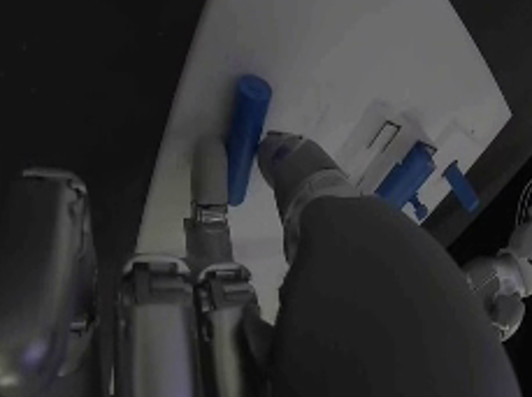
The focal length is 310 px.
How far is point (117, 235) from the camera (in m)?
0.154
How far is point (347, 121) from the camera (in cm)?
17.9
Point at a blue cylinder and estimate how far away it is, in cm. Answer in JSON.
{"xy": [254, 94], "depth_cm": 11.9}
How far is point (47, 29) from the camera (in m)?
0.076
